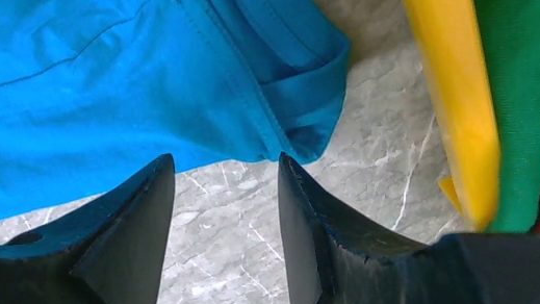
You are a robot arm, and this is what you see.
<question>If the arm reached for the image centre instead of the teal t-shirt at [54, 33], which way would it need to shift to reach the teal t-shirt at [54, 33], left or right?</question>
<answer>left</answer>
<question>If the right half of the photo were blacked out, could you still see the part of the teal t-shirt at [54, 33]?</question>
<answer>yes</answer>
